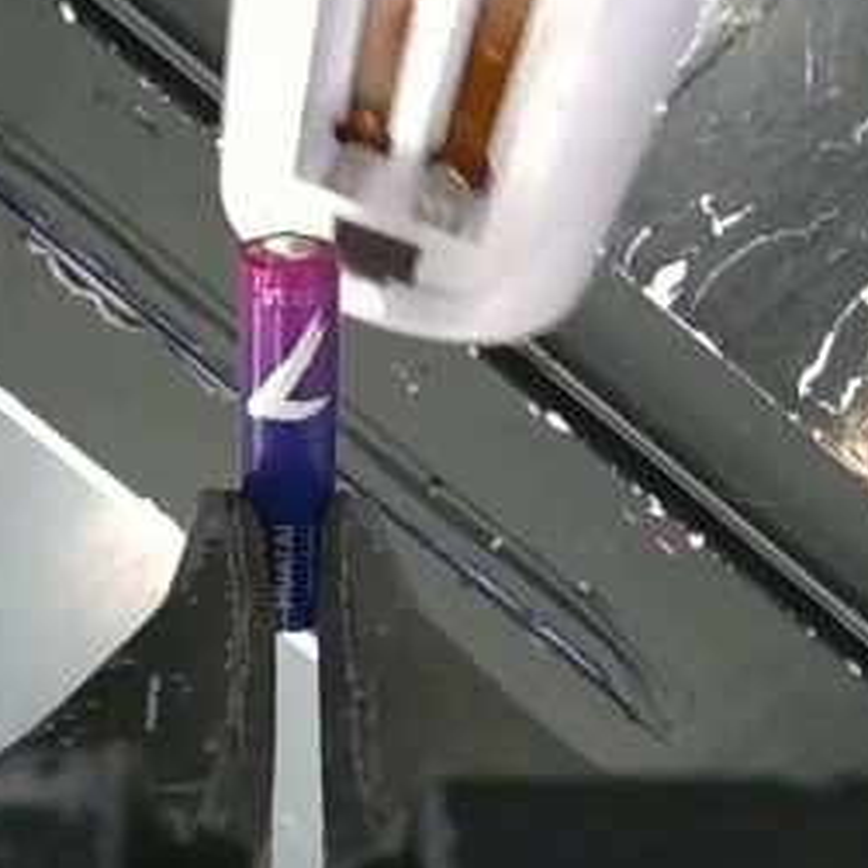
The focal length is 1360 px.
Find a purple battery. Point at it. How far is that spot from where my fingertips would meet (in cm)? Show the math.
Where the fingertips would meet: pixel (305, 523), depth ≈ 14.9 cm
Purple battery: pixel (288, 271), depth ≈ 12.6 cm
Forward = object depth - fingertip depth = 12.6 - 14.9 = -2.3 cm
Right of the fingertips ≈ -0.1 cm
Down from the fingertips ≈ -2.6 cm
Total distance = √(forward² + right² + down²) = √((-2.3)² + (-0.1)² + (-2.6)²) = 3.5 cm
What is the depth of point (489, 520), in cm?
38.3
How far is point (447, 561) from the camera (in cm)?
39.7
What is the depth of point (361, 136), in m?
0.146
